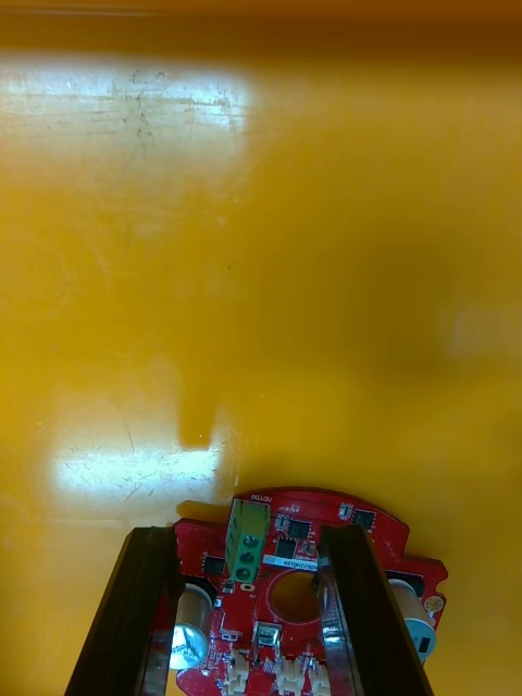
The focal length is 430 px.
(1) Does the surface at 307,64 lie farther from the camera than the circuit board at 288,534?
Solution: No
(2) I'd like the distance from the camera to the surface at 334,389. In m, please. Tell me briefly.
Solution: Depth: 0.112 metres.
(3) Looking at this photo, what's the depth of the surface at 75,141? In m, please. Tell me briefly.
Solution: The depth is 0.092 metres.
(4) The surface at 463,17 — depth? In m, please. Tell me briefly.
Solution: It's roughly 0.082 metres from the lens.
(5) Is the surface at 278,222 nearer than 0.053 metres to the camera or not?
Solution: No
